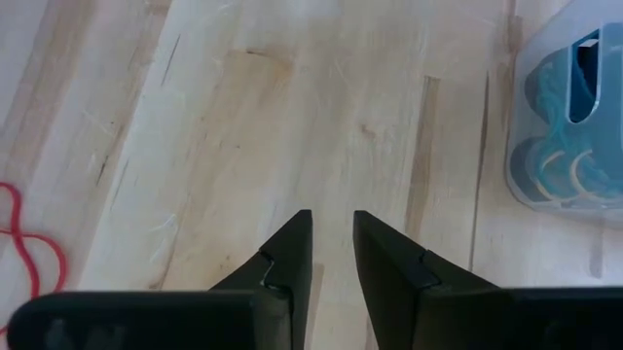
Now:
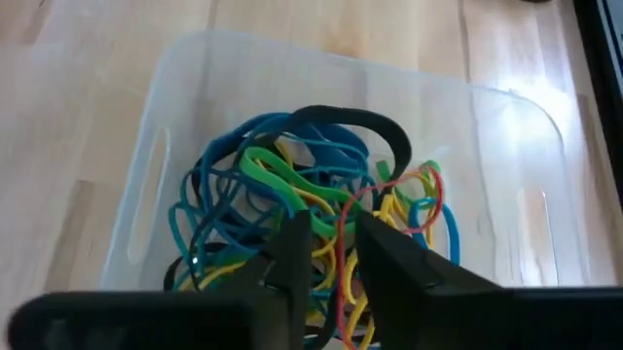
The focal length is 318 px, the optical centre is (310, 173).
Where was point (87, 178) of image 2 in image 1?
[432, 75]
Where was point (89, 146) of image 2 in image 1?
[430, 49]
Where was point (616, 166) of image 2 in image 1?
out of view
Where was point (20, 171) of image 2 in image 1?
[385, 64]
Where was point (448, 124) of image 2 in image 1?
out of view
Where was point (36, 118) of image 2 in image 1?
[390, 22]
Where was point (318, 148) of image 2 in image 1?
out of view
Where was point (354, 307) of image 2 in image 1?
out of view
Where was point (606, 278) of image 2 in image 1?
out of view
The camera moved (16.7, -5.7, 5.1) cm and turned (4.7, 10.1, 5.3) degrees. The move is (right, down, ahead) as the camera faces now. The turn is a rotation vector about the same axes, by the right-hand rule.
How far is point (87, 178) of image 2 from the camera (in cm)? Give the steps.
Same point in image 1: (432, 75)
Lens distortion: small
With the camera's turn undone = (432, 75) rotated by (-4.7, -10.1, -5.3) degrees = (362, 99)
Disparity in x = 362 − 87 = 275 px
Pixels from centre = 362 − 310 = 52 px
Depth = (focal length × move right − pixels from centre × move ahead) / disparity = (318 × 16.7 − 52 × 5.1) / 275 = (5310.6 − 265.2) / 275 = 5045.4 / 275 = 18.3 cm
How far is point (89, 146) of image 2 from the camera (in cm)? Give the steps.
Same point in image 1: (430, 49)
Lens distortion: small
With the camera's turn undone = (430, 49) rotated by (-4.7, -10.1, -5.3) degrees = (357, 76)
Disparity in x = 357 − 89 = 268 px
Pixels from centre = 357 − 310 = 47 px
Depth = (focal length × move right − pixels from centre × move ahead) / disparity = (318 × 16.7 − 47 × 5.1) / 268 = (5310.6 − 239.7) / 268 = 5070.9 / 268 = 18.9 cm
